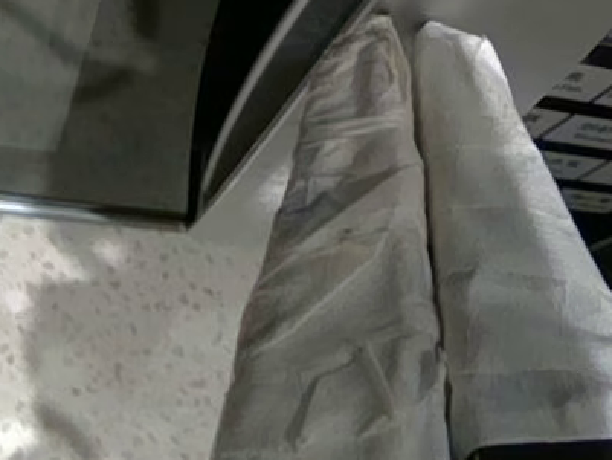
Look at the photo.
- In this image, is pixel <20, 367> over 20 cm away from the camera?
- Yep.
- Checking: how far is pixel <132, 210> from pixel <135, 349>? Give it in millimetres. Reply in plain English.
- Taking depth into account, pixel <132, 210> and pixel <135, 349> are 41 mm apart.
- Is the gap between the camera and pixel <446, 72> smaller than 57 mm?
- Nope.
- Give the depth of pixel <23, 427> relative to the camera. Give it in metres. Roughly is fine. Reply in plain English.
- Pixel <23, 427> has a depth from the camera of 0.28 m.
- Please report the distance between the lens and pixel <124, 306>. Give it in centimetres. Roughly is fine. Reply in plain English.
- The depth of pixel <124, 306> is 30 cm.
